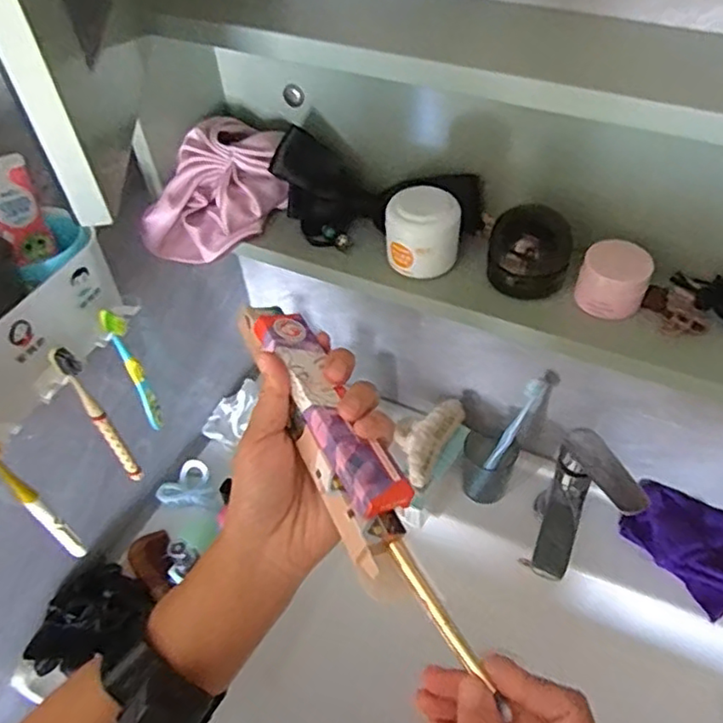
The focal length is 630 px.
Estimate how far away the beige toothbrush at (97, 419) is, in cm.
51.2
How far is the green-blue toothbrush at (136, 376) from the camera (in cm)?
53.3
